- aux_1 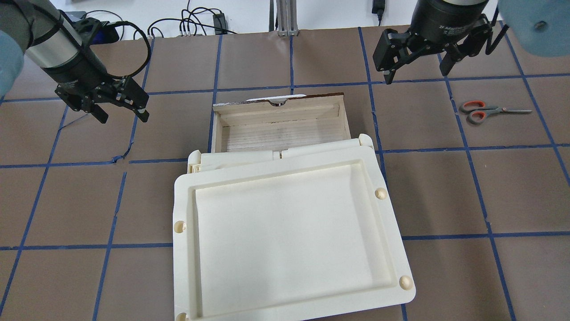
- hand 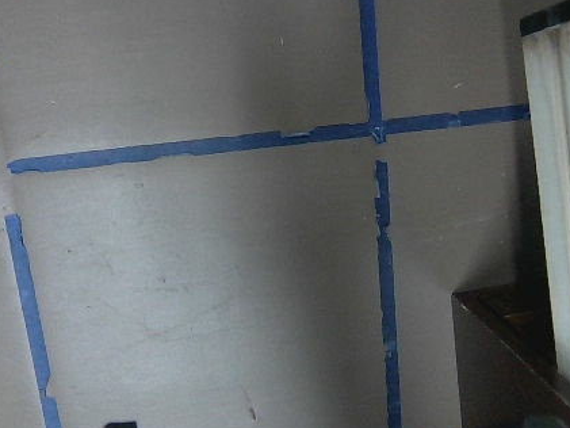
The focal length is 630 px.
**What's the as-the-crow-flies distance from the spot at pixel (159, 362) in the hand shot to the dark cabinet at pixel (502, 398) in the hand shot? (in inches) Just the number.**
8.8

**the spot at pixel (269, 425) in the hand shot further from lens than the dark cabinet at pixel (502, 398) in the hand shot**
yes

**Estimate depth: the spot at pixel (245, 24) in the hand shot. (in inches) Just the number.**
15.3

